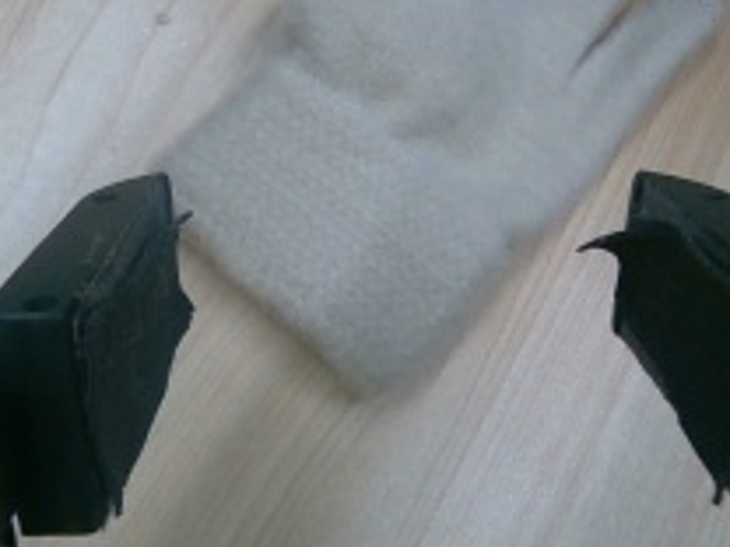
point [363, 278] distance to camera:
170 millimeters
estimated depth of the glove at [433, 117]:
189 millimeters
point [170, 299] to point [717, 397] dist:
67 millimeters
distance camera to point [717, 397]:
86 millimeters
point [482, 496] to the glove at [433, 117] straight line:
91 millimeters
